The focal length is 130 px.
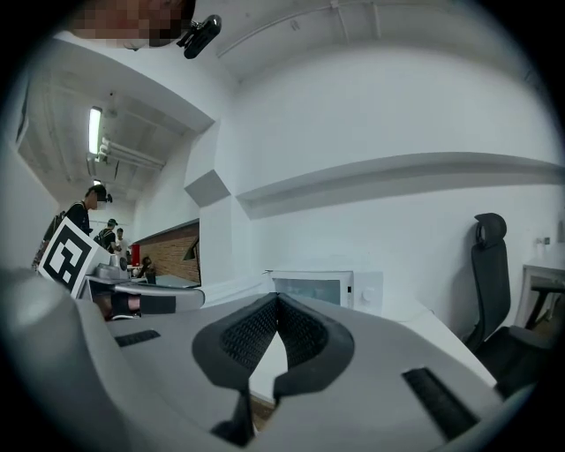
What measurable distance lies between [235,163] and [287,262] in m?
0.79

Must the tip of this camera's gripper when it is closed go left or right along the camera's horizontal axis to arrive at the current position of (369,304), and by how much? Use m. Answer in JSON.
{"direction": "right", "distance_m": 0.286}

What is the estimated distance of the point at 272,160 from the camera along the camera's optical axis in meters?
0.76

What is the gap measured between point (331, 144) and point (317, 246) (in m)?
0.57

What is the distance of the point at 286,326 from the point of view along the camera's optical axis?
0.283 ft

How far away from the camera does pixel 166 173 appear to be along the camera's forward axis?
1.78 meters

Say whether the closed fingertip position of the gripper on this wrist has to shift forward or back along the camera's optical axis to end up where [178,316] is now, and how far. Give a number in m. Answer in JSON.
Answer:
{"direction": "back", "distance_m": 0.050}

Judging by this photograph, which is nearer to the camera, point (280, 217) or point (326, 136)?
point (326, 136)

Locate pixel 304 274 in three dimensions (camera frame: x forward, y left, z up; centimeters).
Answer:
(49.0, -8.3, -18.6)

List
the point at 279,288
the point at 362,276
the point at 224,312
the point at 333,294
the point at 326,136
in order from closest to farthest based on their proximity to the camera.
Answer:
the point at 224,312 → the point at 362,276 → the point at 333,294 → the point at 279,288 → the point at 326,136

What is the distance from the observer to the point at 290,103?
29.34 inches

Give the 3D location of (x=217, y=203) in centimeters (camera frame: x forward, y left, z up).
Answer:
(91.1, 47.3, 16.9)

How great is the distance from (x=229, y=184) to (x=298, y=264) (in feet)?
2.25

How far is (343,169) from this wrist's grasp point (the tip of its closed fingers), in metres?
0.70

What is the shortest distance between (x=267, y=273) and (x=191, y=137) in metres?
2.25

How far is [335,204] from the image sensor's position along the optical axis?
0.73m

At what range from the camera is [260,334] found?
76 millimetres

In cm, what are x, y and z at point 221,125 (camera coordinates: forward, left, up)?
(80.4, 45.6, 75.1)

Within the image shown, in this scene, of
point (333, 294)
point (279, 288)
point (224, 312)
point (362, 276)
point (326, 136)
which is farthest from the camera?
point (326, 136)

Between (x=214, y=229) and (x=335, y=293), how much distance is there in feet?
2.80

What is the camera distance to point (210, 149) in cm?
79.2

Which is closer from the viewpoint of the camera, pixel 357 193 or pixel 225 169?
pixel 357 193

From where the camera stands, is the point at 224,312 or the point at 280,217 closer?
the point at 224,312

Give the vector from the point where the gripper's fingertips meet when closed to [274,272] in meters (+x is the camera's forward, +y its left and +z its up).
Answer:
(0.441, 0.028, -0.141)

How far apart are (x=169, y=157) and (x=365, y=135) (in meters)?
2.93

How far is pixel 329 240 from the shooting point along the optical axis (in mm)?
730

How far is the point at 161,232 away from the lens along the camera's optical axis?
5.521 ft
